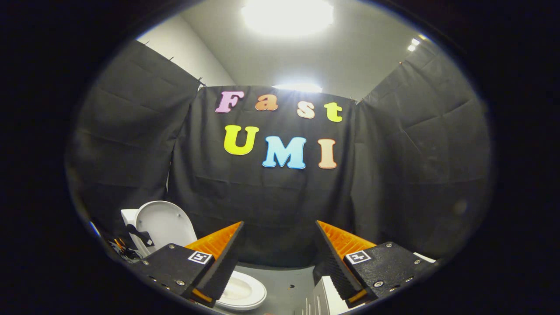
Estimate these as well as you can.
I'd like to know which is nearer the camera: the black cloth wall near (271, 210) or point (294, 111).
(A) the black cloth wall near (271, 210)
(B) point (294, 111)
(A)
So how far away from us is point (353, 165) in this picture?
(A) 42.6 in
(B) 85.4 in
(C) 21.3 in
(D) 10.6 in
(A)
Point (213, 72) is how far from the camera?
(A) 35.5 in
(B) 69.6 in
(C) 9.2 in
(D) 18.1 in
(B)
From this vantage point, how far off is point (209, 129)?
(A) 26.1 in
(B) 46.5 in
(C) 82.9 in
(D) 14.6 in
(B)
